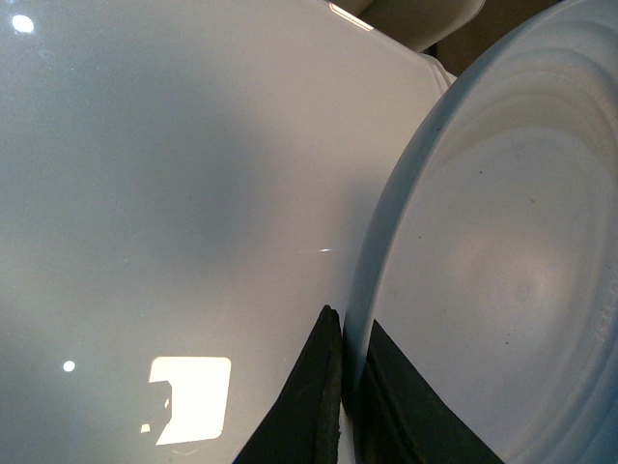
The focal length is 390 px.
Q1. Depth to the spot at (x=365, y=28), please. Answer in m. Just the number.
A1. 0.538

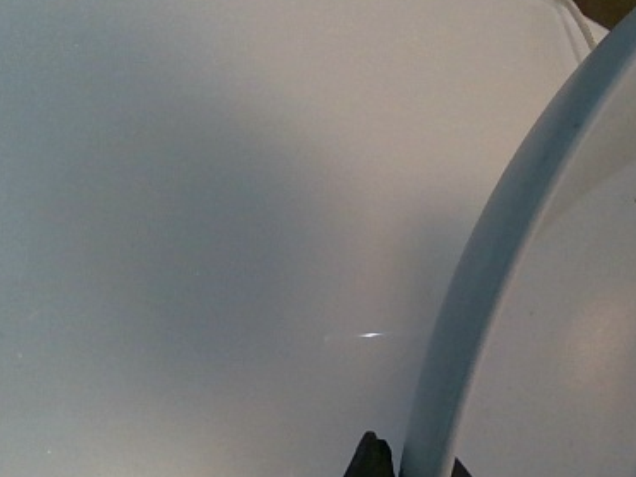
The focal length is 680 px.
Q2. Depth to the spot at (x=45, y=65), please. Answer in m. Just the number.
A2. 0.370

